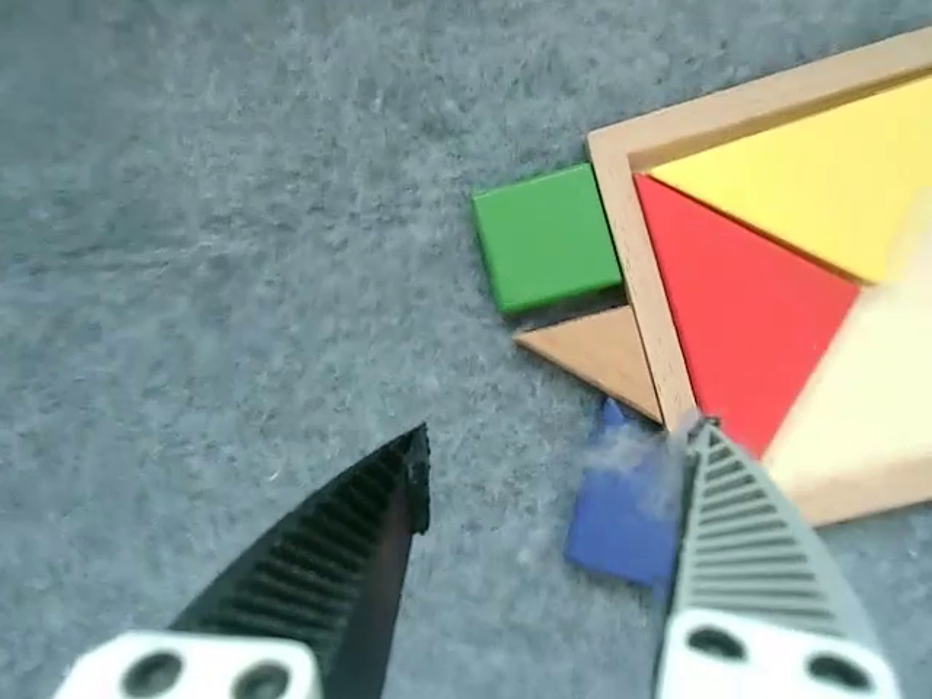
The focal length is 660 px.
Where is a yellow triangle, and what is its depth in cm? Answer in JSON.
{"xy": [830, 181], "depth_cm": 17.7}
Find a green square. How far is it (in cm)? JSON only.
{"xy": [545, 236], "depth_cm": 18.5}
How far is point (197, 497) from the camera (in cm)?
20.7
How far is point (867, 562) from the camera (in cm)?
18.6
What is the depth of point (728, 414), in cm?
18.0
